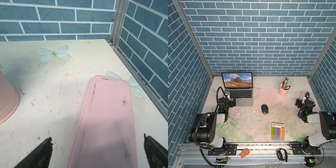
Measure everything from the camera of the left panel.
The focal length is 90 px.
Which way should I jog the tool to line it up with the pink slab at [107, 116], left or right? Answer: right
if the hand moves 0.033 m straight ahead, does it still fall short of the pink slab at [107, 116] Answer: yes
